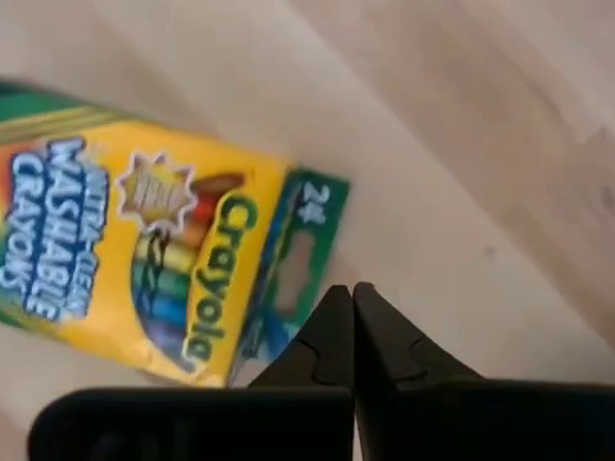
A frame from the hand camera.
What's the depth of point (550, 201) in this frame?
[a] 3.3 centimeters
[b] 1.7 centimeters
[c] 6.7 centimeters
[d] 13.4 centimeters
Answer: d
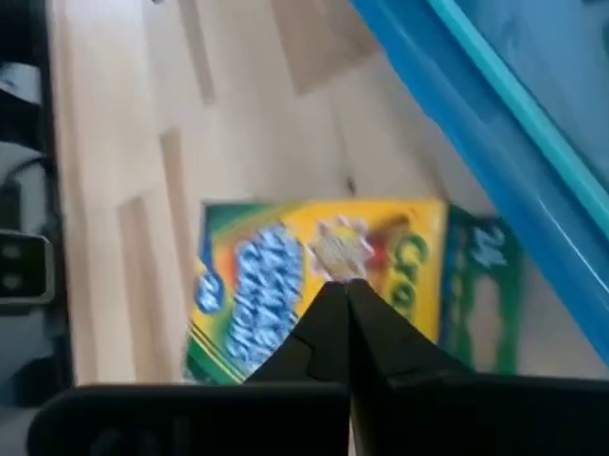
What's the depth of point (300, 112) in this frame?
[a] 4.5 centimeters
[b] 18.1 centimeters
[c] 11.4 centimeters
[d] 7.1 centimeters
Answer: b
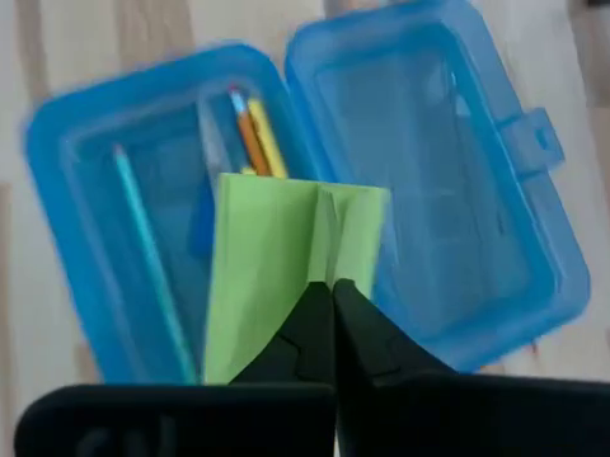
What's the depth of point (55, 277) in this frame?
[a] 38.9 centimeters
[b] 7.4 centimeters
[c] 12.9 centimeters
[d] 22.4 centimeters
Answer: d
